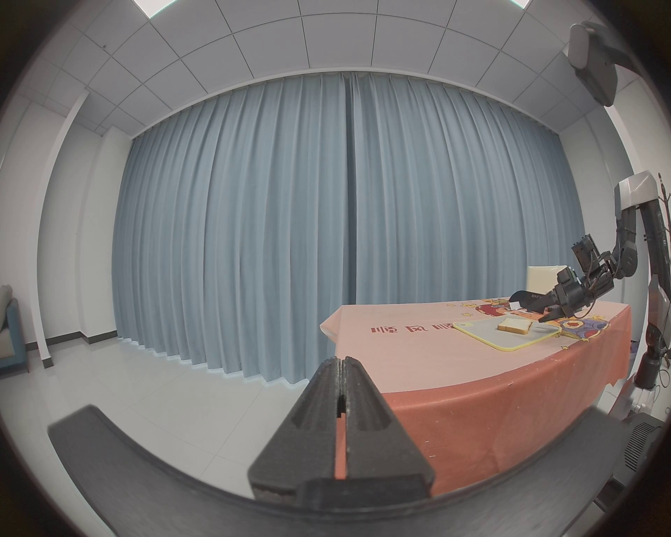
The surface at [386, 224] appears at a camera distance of 120.9 centimetres.
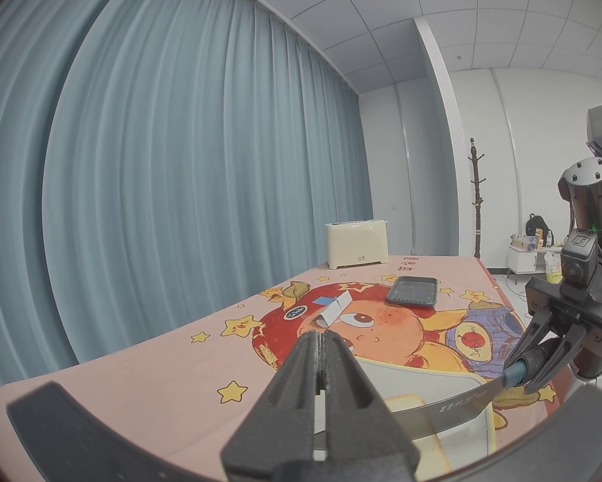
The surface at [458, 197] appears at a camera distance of 126.1 centimetres.
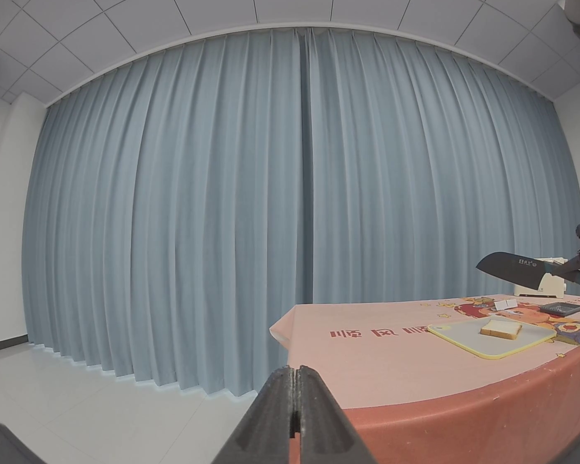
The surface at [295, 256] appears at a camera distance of 119.0 centimetres.
